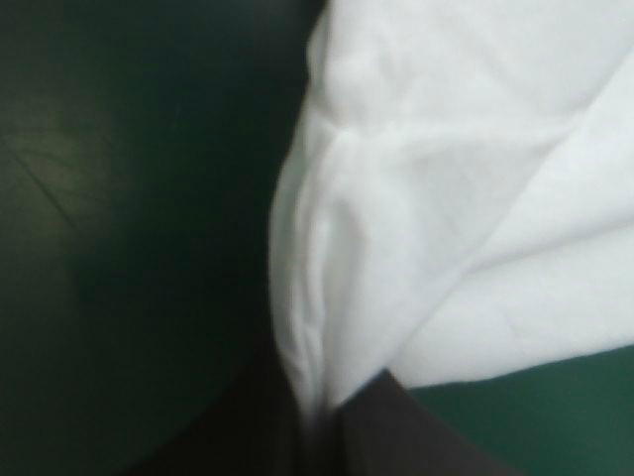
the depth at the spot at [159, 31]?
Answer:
It's roughly 0.097m from the lens.
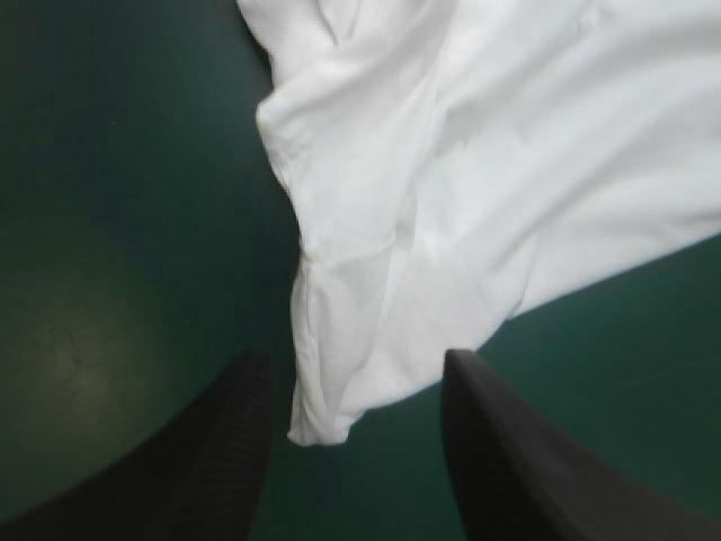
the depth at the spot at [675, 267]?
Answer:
It's roughly 0.291m from the lens.
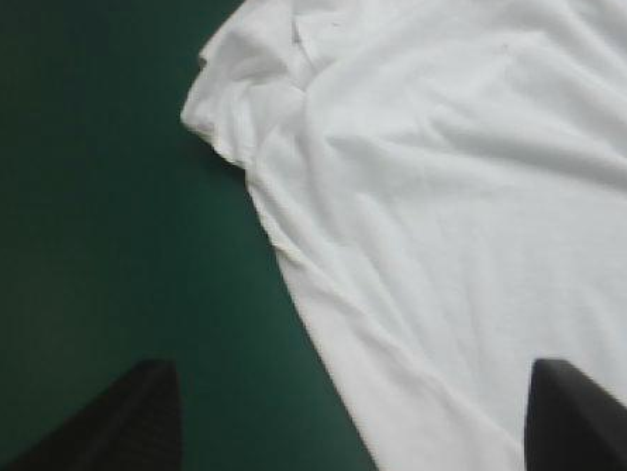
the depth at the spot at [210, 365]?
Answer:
It's roughly 0.433m from the lens.
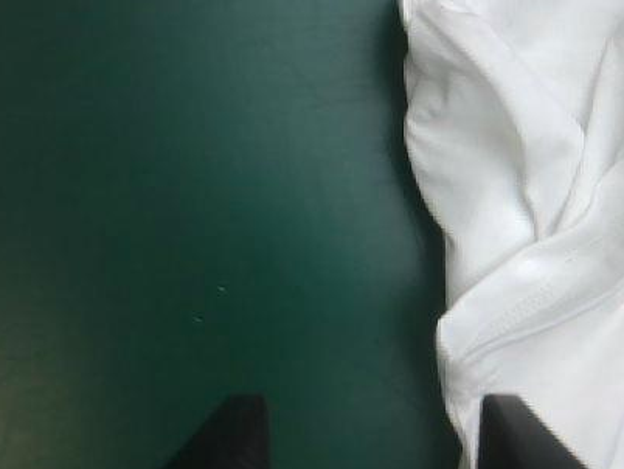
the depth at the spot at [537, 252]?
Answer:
It's roughly 0.239m from the lens.
